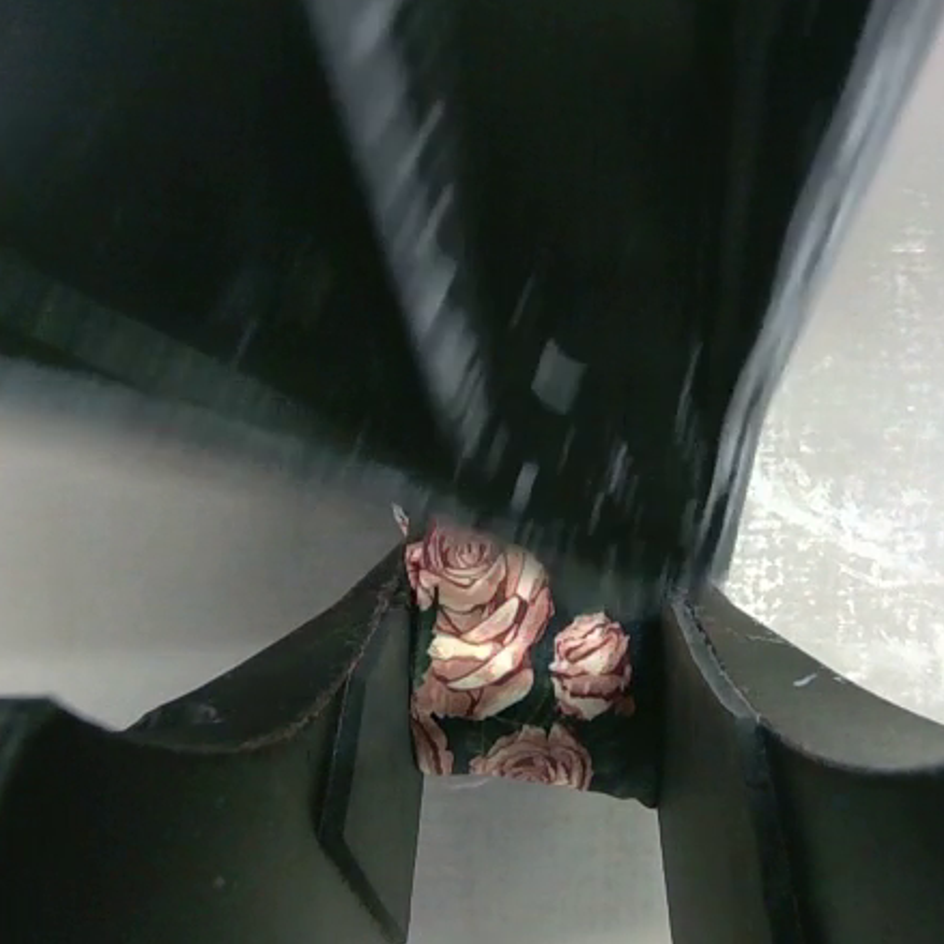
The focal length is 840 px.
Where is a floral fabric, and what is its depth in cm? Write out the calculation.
Position in the image: (530, 691)
Endpoints: (511, 776), (539, 561)
Span in pixels = √((539 − 511)² + (776 − 561)²) = 217 px
Real span ≈ 3.0 cm
Distance = focal length × real span / span in pixels = 840 × 3.0 / 217 = 11.6 cm
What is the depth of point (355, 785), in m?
0.077
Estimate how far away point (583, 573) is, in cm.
11.8
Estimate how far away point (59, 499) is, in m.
0.153
